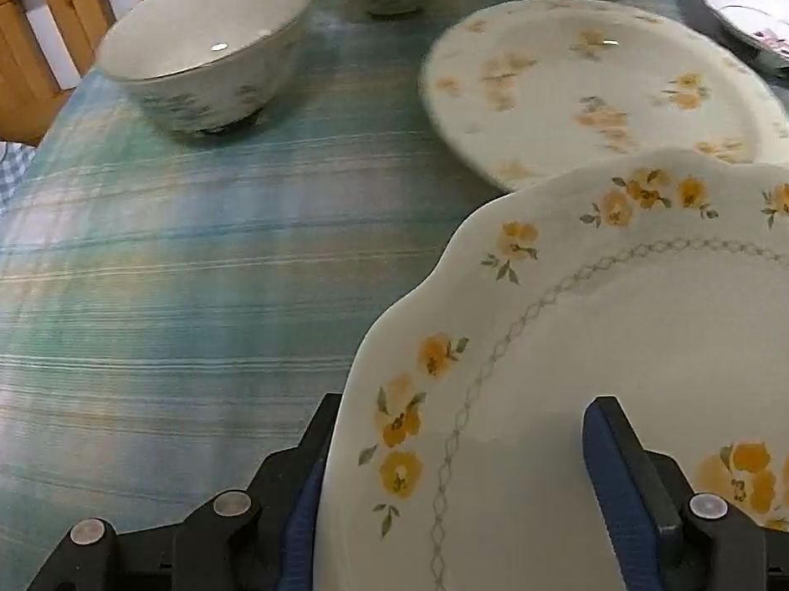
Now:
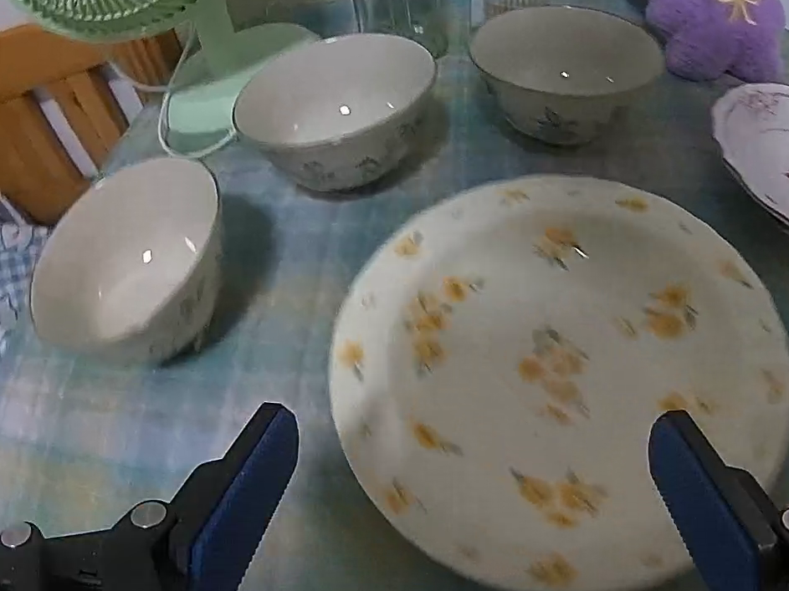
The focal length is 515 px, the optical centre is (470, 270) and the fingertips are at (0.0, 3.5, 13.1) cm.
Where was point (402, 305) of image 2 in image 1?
[476, 63]
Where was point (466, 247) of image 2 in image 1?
[520, 35]
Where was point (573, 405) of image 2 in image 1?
[624, 143]
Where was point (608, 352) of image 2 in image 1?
[643, 114]
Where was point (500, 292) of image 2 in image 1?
[548, 70]
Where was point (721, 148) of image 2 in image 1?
[703, 0]
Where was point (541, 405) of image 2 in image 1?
[599, 143]
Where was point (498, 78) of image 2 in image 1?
out of view
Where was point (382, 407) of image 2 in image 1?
[478, 118]
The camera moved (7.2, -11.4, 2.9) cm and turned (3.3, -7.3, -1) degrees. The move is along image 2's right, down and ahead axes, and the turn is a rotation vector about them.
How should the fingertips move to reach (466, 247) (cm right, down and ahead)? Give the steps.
Same point in image 1: (520, 35)
Lens distortion: too large to triangulate
Estimated depth ≈ 26.1 cm
Right of the camera = (x - centre x) * depth / focal length = (466 - 470) * 26.1 / 515 = -0.2 cm
Down from the camera = (y - centre y) * depth / focal length = (247 - 270) * 26.1 / 515 = -1.2 cm
From the fingertips = (right, down, depth) - fingertips = (-0.2, -1.2, 26.1) - (0.0, 3.5, 13.1) = (-0.2, -4.7, 13.0) cm
Between the fingers? no
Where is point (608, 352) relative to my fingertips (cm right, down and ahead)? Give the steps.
Same point in image 1: (643, 114)
Lens distortion: too large to triangulate
Estimated depth ≈ 24.1 cm
Right of the camera ≈ 6.7 cm
Down from the camera ≈ 3.9 cm
From the fingertips = (right, down, depth) - fingertips = (6.7, 3.9, 24.1) - (0.0, 3.5, 13.1) = (6.7, 0.4, 11.0) cm
Between the fingers? no
